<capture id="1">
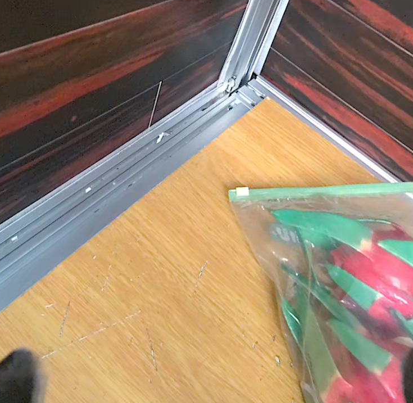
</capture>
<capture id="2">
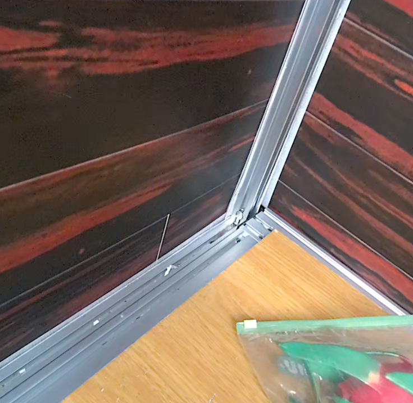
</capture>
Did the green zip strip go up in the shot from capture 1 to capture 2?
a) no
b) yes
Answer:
a)
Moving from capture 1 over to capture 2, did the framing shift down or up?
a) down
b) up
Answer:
b)
